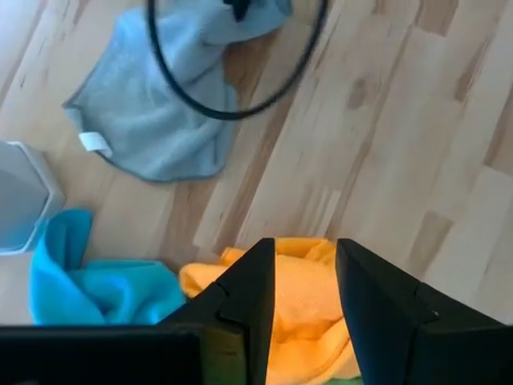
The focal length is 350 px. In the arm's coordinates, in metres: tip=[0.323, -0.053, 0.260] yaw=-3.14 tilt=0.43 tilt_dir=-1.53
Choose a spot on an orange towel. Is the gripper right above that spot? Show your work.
Orange towel: at (302, 309)
Where the gripper would land: (294, 233)
Offset right in the picture ≈ 0.008 m
Offset up in the picture ≈ -0.070 m
Picture right, in the arm's axes = (cos(yaw), sin(yaw)) = (cos(-3.14), sin(-3.14)) = (-1.000, -0.002)
Picture up, in the arm's axes = (-sin(yaw), cos(yaw)) = (0.002, -1.000)
Move = offset right * picture right + offset up * picture up = 0.008 * (-1.000, -0.002) + (-0.070) * (0.002, -1.000) = (-0.008, 0.070) m
New position = tip + move = (0.323, -0.053) + (-0.008, 0.070) = (0.315, 0.017) m
Distance to move = sqrt((-0.008)^2 + 0.070^2) = 0.070 m
Lined up (within 0.02 m)? 0.070 >= 0.02, so no
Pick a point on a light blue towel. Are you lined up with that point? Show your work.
Light blue towel: at (86, 283)
Where the gripper would land: (294, 233)
Offset right in the picture ≈ -0.210 m
Offset up in the picture ≈ -0.049 m
Picture right, in the arm's axes = (cos(yaw), sin(yaw)) = (cos(-3.14), sin(-3.14)) = (-1.000, -0.002)
Picture up, in the arm's axes = (-sin(yaw), cos(yaw)) = (0.002, -1.000)
Move = offset right * picture right + offset up * picture up = -0.210 * (-1.000, -0.002) + (-0.049) * (0.002, -1.000) = (0.210, 0.049) m
New position = tip + move = (0.323, -0.053) + (0.210, 0.049) = (0.533, -0.004) m
Distance to move = sqrt(0.210^2 + 0.049^2) = 0.216 m
Lined up (within 0.02 m)? 0.216 >= 0.02, so no
